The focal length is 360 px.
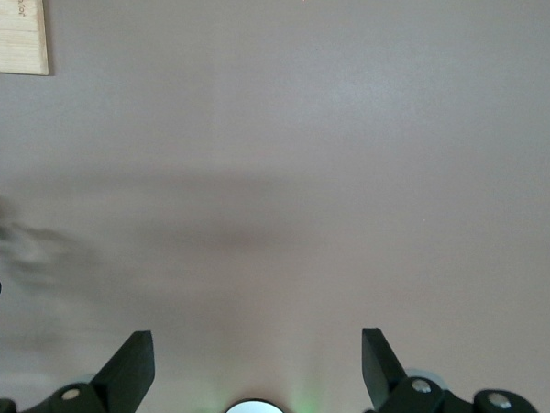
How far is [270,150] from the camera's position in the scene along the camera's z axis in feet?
1.99

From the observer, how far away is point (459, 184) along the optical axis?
59.7 centimetres

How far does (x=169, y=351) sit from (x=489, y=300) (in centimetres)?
61.6

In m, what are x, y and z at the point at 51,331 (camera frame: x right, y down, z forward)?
(-0.445, 0.250, 0.710)

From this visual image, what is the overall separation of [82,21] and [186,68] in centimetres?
18.4

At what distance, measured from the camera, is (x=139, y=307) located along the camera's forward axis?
686 millimetres

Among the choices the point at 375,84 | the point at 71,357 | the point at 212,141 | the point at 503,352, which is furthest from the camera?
the point at 71,357

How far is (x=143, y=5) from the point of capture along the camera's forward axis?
0.57 metres

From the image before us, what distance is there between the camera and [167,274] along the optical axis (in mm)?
667

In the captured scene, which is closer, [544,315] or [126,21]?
[126,21]

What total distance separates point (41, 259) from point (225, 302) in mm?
359

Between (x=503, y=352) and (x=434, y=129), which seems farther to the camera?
(x=503, y=352)

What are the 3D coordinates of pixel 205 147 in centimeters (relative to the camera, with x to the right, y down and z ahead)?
(-11.8, -10.1, 61.1)

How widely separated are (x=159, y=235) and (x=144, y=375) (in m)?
0.54

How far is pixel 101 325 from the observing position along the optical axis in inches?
27.53

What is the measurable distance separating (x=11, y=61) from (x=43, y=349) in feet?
1.79

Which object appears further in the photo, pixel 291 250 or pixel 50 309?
pixel 50 309

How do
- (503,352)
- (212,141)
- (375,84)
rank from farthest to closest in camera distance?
(503,352), (212,141), (375,84)

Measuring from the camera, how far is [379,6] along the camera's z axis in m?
0.55

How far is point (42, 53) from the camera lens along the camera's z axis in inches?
23.05

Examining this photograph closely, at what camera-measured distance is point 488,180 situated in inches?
23.32

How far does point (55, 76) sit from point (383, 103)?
55.2cm

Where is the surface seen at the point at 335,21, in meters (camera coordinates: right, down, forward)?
(0.096, -0.292, 0.555)
